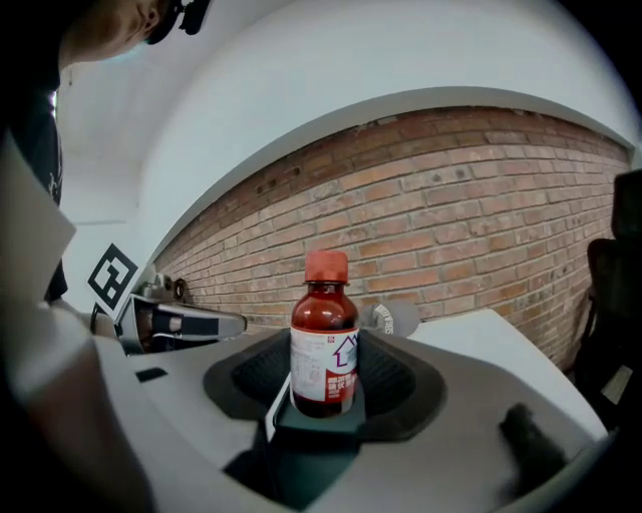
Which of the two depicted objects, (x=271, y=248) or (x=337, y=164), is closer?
(x=337, y=164)

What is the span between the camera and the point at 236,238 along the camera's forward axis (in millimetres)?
691

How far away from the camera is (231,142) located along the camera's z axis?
0.455 m

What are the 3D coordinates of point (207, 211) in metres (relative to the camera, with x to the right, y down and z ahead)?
(-0.706, -0.273, 0.771)

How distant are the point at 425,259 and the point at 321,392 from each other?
18.45 inches

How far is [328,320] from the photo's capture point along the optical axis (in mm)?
82

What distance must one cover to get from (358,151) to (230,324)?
22.33 inches

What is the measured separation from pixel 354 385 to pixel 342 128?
59.3 centimetres

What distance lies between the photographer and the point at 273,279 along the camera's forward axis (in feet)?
2.069

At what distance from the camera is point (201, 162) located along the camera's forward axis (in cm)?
53.7

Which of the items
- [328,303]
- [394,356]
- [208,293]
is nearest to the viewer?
[394,356]

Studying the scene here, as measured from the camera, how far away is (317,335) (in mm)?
79

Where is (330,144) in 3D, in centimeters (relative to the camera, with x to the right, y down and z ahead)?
(2.5, -40.2, 47.1)

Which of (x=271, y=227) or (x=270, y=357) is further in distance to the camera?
(x=271, y=227)

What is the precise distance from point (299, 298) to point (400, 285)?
0.380m

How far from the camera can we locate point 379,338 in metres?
0.077

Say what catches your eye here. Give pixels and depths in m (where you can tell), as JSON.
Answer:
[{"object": "green box", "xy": [306, 466]}, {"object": "bottle", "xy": [323, 342], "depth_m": 0.078}]

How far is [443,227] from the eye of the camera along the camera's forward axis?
1.257 feet
